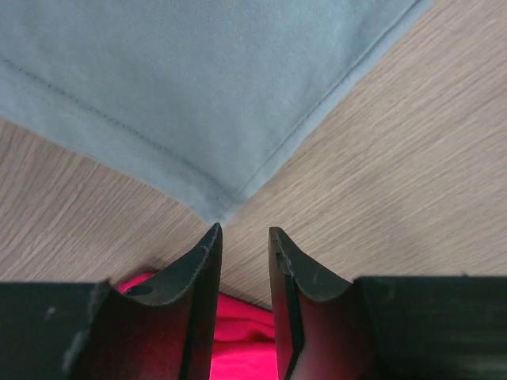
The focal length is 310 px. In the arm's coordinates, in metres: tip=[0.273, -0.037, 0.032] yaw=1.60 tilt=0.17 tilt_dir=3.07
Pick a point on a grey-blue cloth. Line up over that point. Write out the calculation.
Grey-blue cloth: pixel (191, 95)
Going straight down, the gripper lands at: (246, 199)
Gap right in the picture ≈ -0.021 m
Gap up in the picture ≈ 0.060 m
Picture right, in the arm's axes = (cos(yaw), sin(yaw)) = (cos(1.60), sin(1.60)) = (-0.029, 1.000)
Picture up, in the arm's axes = (-sin(yaw), cos(yaw)) = (-1.000, -0.029)
Move = gap right * picture right + gap up * picture up = -0.021 * (-0.029, 1.000) + 0.060 * (-1.000, -0.029) = (-0.059, -0.023) m
Target = tip + move = (0.273, -0.037) + (-0.059, -0.023) = (0.214, -0.060) m
Length of the move = sqrt((-0.059)^2 + (-0.023)^2) = 0.063 m
Lined up to begin with (within 0.02 m)? 0.063 >= 0.02, so no
